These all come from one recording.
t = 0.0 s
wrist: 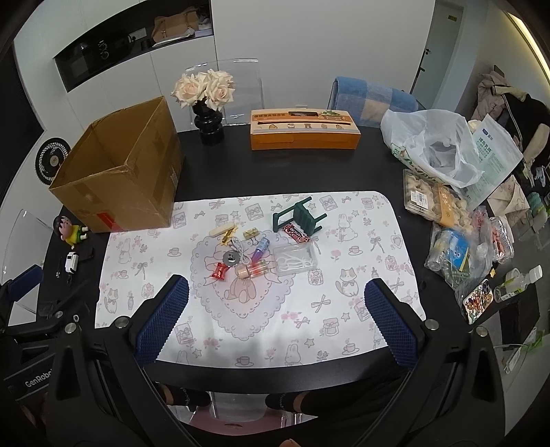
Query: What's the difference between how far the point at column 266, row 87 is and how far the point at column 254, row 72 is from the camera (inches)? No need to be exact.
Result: 9 in
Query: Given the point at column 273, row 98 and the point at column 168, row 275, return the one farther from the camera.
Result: the point at column 273, row 98
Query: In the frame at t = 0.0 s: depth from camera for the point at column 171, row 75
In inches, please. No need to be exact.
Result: 40 in
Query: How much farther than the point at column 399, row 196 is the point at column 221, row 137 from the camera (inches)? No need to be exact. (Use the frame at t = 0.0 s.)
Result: 4 in
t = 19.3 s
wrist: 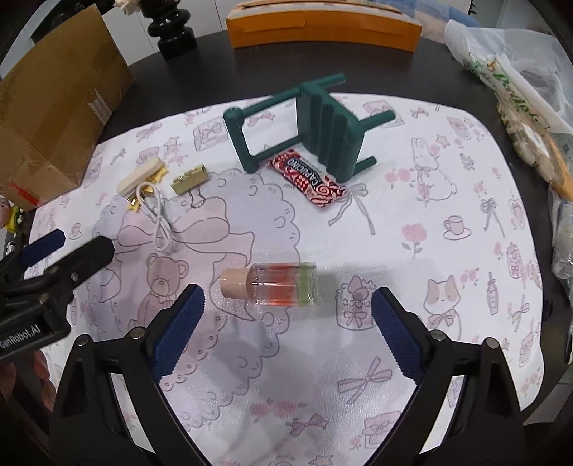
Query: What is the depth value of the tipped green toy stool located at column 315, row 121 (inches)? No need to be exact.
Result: 6 in
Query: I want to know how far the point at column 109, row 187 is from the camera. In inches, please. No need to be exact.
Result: 8 in
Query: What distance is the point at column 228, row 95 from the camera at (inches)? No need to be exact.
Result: 9 in
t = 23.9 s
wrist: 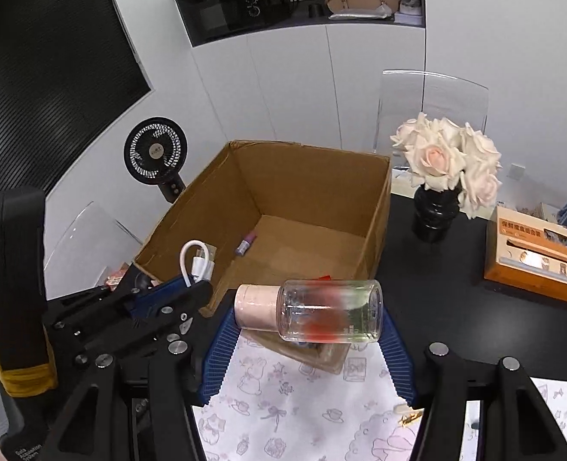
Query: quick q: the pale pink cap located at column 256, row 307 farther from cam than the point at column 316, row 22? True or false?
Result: false
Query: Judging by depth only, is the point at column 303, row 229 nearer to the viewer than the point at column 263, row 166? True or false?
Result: false
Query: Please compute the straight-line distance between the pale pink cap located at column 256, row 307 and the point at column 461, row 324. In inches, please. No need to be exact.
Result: 17 in
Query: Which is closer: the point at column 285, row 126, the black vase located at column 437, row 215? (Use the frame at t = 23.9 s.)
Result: the black vase located at column 437, row 215
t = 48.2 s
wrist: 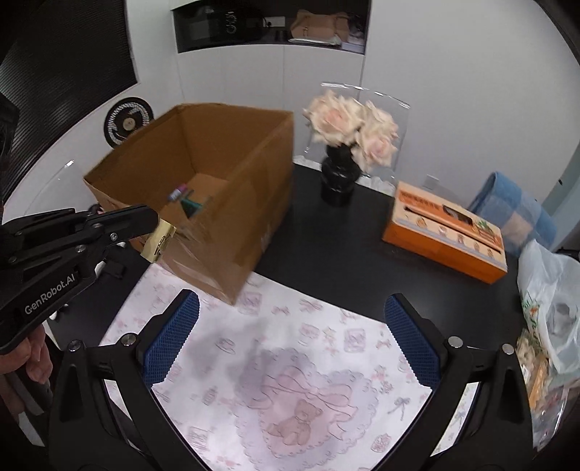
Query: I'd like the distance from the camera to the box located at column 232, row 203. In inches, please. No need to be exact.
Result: 10 in
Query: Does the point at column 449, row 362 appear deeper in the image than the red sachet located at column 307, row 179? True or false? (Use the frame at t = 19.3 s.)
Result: false
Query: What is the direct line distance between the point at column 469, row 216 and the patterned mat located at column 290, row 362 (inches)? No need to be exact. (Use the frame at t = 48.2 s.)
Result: 20 in
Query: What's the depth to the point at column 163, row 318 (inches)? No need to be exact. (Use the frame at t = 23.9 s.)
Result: 5 in
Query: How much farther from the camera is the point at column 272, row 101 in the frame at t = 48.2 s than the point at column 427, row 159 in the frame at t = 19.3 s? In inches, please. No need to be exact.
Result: 40 in
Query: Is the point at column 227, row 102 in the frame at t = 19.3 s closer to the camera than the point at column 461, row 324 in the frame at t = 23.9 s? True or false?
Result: true
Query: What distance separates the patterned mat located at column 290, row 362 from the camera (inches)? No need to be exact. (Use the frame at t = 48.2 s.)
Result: 12 in
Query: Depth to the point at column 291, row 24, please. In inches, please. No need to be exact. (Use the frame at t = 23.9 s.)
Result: 39 in
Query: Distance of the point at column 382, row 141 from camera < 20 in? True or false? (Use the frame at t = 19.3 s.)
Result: true
